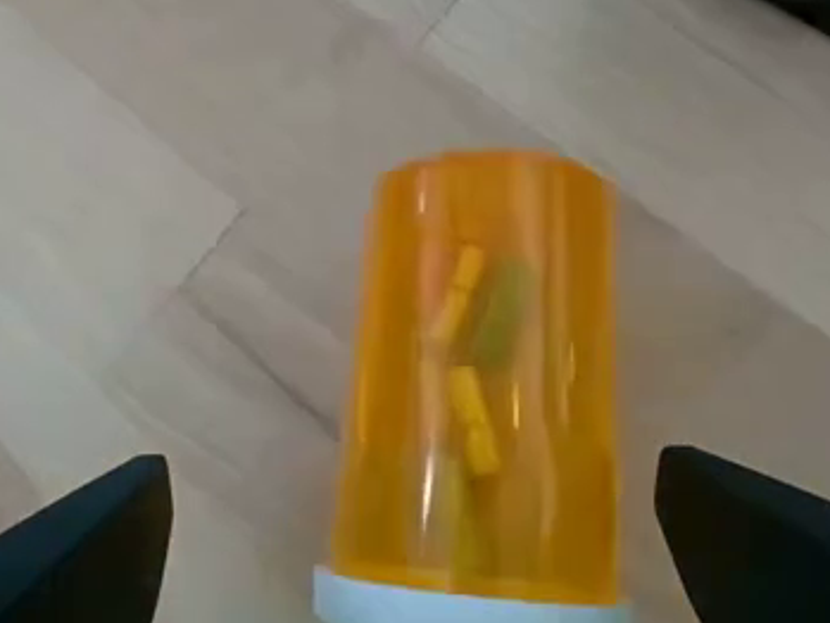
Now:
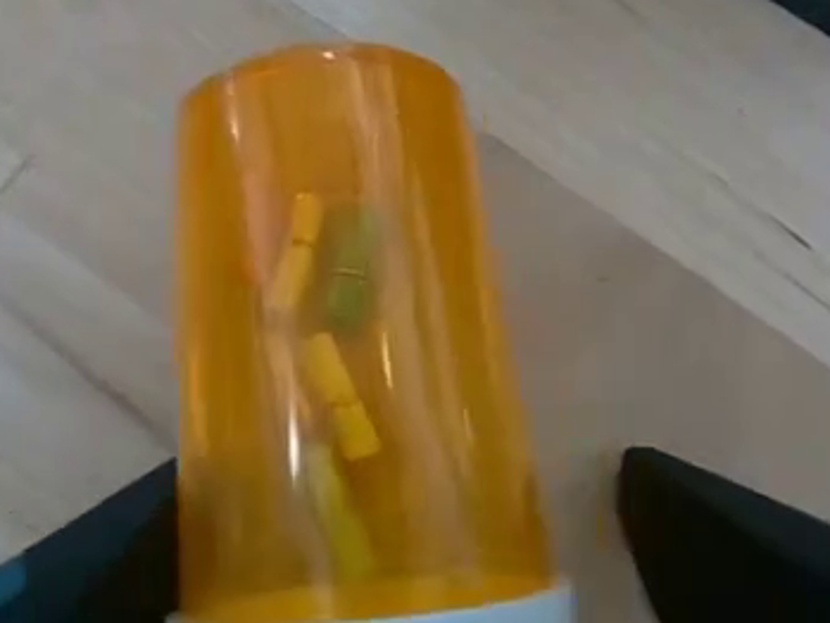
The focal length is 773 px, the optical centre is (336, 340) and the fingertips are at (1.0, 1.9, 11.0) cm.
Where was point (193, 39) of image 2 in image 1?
[382, 113]
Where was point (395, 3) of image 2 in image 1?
[551, 81]
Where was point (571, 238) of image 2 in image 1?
[694, 296]
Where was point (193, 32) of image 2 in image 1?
[382, 107]
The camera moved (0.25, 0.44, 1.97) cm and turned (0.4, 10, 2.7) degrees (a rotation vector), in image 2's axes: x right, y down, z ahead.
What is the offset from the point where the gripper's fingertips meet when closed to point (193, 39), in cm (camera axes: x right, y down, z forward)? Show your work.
Same point in image 1: (382, 113)
Lens distortion: small
Corrected for the turn = (382, 113) rotated by (-0.4, -10, -2.7) degrees = (236, 119)
Disparity in y = 119 - 39 = 80 px
Pixels from centre = 119 - 340 = -221 px
Depth = (focal length · move down - pixels from centre · move ahead) / disparity = (773 · 0.44 - (-221) · 1.97) / 80 = (340.12 - (-435.37)) / 80 = 775.49 / 80 = 9.7 cm
Right of the camera = (x - centre x) · depth / focal length = (193 - 336) · 9.7 / 773 = -1.8 cm
Down from the camera = (y - centre y) · depth / focal length = (39 - 340) · 9.7 / 773 = -3.8 cm
Offset = (right, down, depth) - fingertips = (-1.8, -3.8, 9.7) - (1.0, 1.9, 11.0) = (-2.8, -5.7, -1.3) cm
Between the fingers? no
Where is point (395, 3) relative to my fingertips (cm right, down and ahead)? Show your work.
Same point in image 1: (551, 81)
Lens distortion: small
Corrected for the turn = (551, 81) rotated by (-0.4, -10, -2.7) degrees = (399, 88)
Disparity in y = 88 - 3 = 85 px
Pixels from centre = 88 - 340 = -252 px
Depth = (focal length · move down - pixels from centre · move ahead) / disparity = (773 · 0.44 - (-252) · 1.97) / 85 = (340.12 - (-496.44)) / 85 = 836.56 / 85 = 9.8 cm
Right of the camera = (x - centre x) · depth / focal length = (395 - 336) · 9.8 / 773 = 0.7 cm
Down from the camera = (y - centre y) · depth / focal length = (3 - 340) · 9.8 / 773 = -4.3 cm
Offset = (right, down, depth) - fingertips = (0.7, -4.3, 9.8) - (1.0, 1.9, 11.0) = (-0.3, -6.2, -1.2) cm
Between the fingers? no
